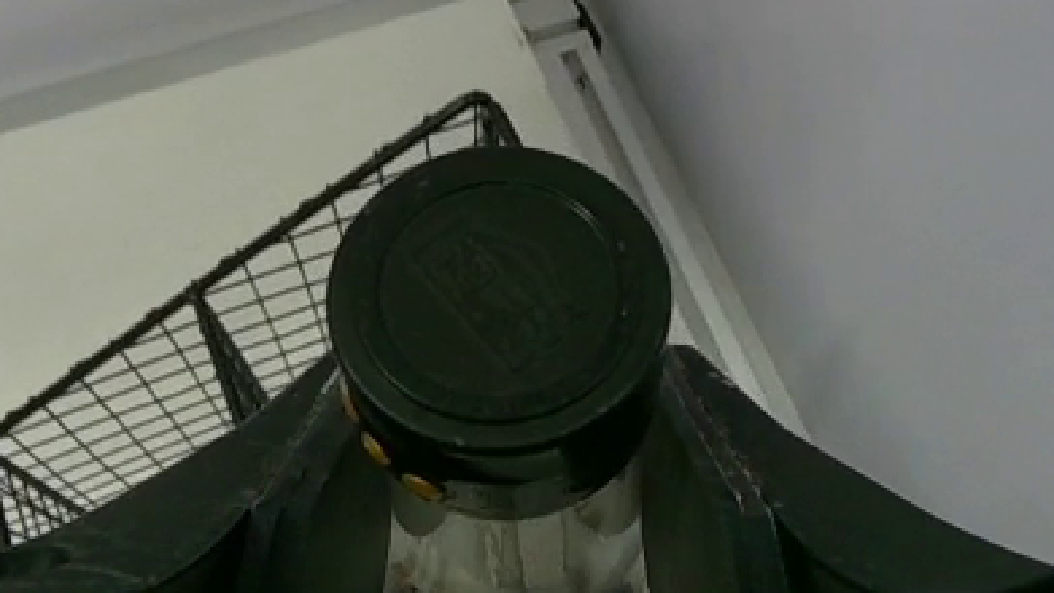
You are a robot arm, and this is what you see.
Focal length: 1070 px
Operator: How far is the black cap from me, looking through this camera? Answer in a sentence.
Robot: The black cap is at a depth of 9.5 cm.
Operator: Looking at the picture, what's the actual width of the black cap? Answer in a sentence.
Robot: Measured across, the black cap comes to 3.0 cm.
